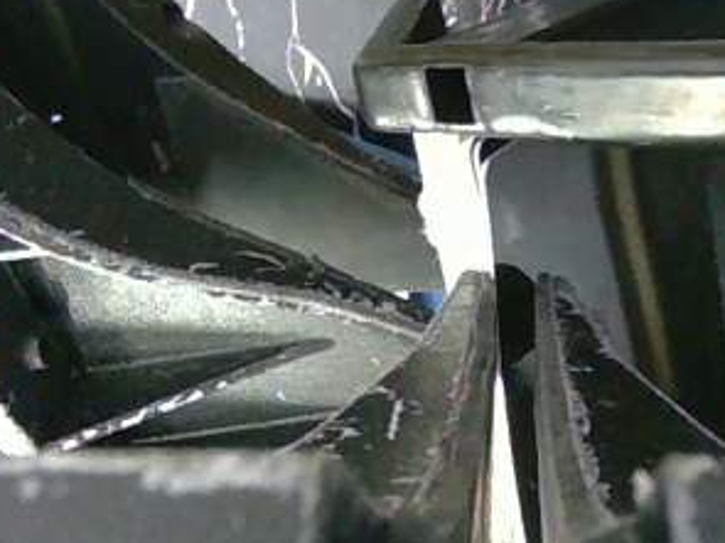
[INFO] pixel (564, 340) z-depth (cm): 11.1
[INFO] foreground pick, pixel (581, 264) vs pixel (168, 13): pixel (581, 264)
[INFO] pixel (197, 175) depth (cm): 19.8
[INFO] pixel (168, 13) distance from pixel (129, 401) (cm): 7.1
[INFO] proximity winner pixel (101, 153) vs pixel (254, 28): pixel (101, 153)
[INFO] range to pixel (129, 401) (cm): 17.4
